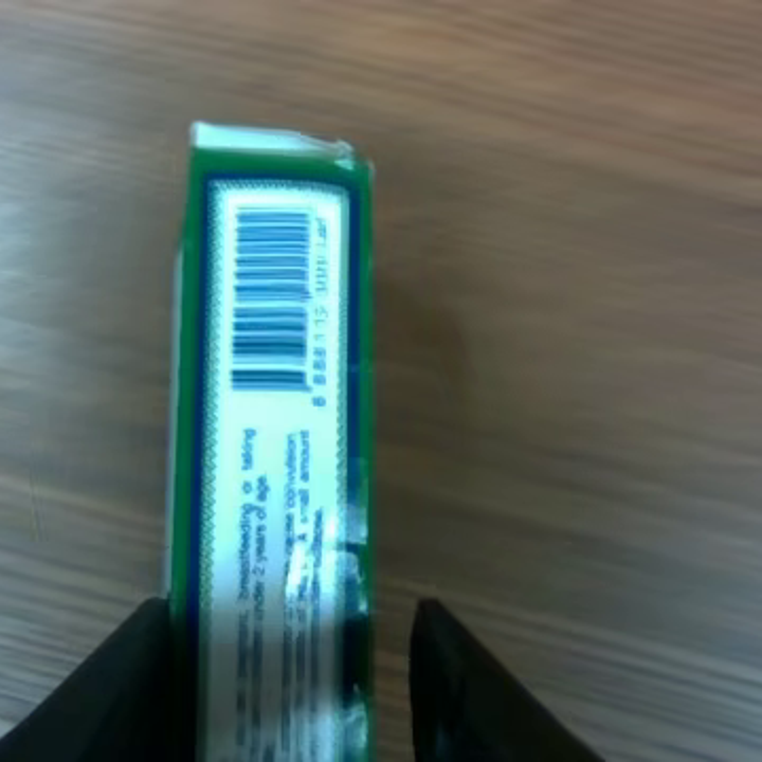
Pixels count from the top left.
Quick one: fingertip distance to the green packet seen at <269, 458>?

Measured at the fingertips, my distance to the green packet seen at <269, 458> is 3 cm.

